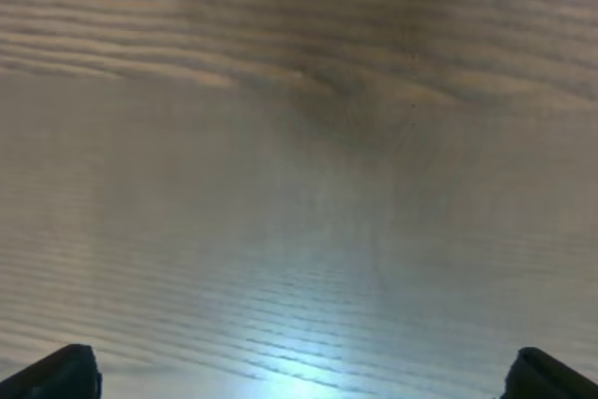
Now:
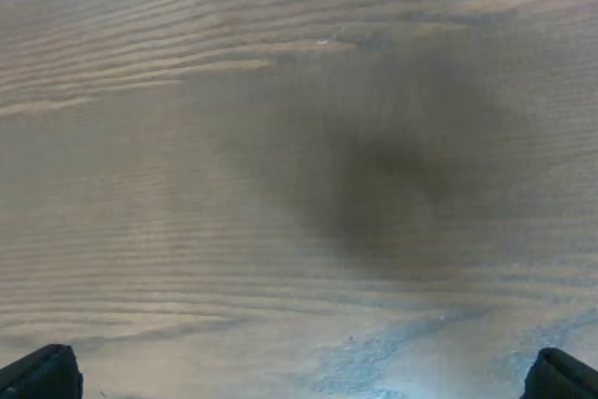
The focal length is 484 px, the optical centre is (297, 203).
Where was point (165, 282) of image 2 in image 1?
[85, 314]
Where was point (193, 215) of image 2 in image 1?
[123, 247]
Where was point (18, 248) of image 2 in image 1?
out of view
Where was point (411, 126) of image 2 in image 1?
[376, 202]
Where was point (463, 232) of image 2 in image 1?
[405, 324]
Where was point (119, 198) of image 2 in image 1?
[34, 206]
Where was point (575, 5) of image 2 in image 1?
[569, 108]
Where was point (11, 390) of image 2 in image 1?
on the gripper
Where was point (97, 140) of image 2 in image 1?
[8, 126]
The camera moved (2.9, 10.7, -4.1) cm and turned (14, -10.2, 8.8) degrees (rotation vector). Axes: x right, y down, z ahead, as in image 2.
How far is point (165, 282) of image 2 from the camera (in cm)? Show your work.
Match in image 1: (85, 314)
Lens distortion: small
Corrected for the turn = (85, 314) rotated by (-14, 10.2, -8.8) degrees = (195, 465)
Parallax in y = 465 − 282 = 183 px
Pixels from centre = 465 − 203 = 262 px
Depth = (focal length × move down − pixels from centre × move ahead) / parallax = (484 × 10.7 − 262 × (-4.1)) / 183 = (5178.8 − (-1074.2)) / 183 = 6253 / 183 = 34.2 cm
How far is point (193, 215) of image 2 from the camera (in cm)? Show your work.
Match in image 1: (123, 247)
Lens distortion: small
Corrected for the turn = (123, 247) rotated by (-14, 10.2, -8.8) degrees = (226, 387)
Parallax in y = 387 − 215 = 172 px
Pixels from centre = 387 − 203 = 184 px
Depth = (focal length × move down − pixels from centre × move ahead) / parallax = (484 × 10.7 − 184 × (-4.1)) / 172 = (5178.8 − (-754.4)) / 172 = 5933.2 / 172 = 34.5 cm
